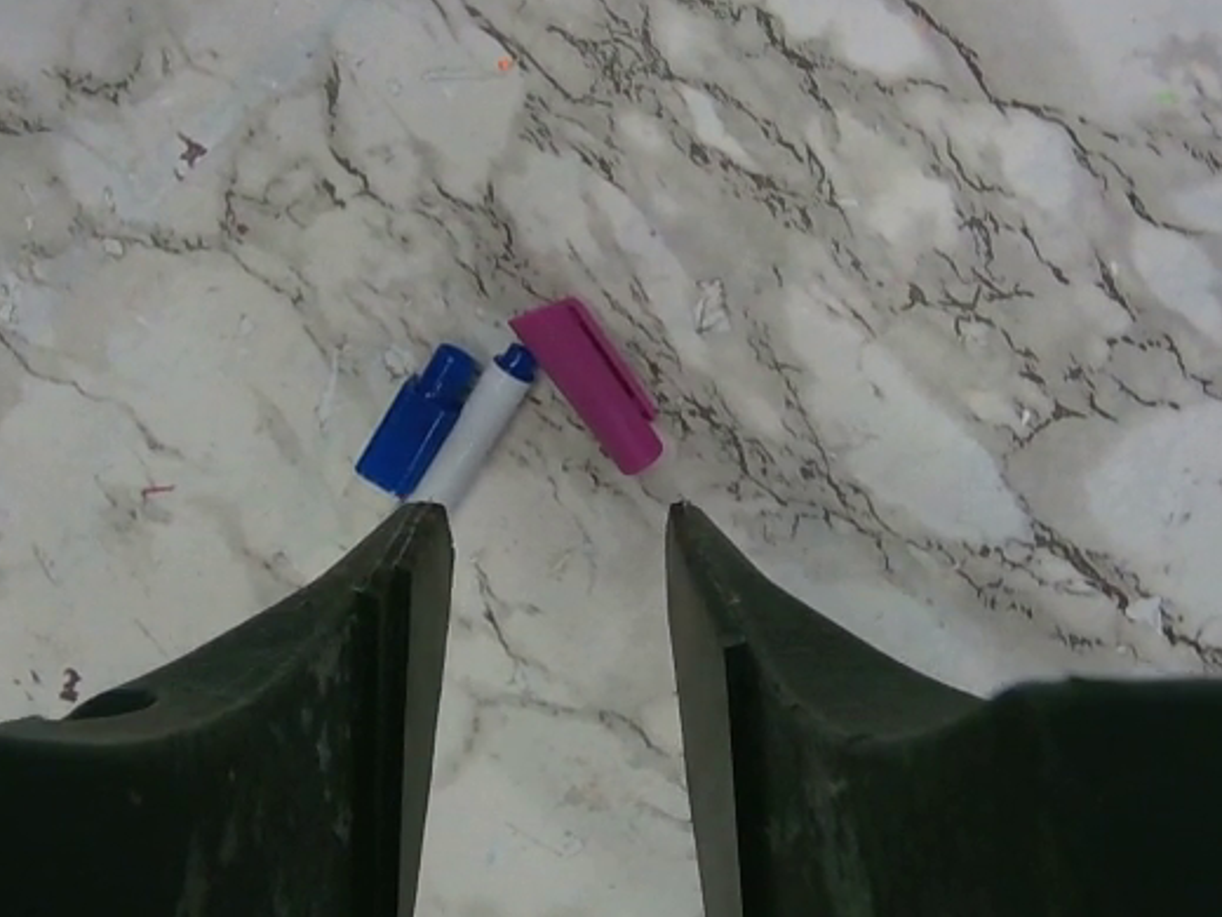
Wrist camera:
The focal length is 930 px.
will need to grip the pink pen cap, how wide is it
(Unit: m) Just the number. 0.014
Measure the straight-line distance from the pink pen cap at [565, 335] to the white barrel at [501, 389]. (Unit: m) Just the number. 0.018
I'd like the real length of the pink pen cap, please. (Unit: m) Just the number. 0.040
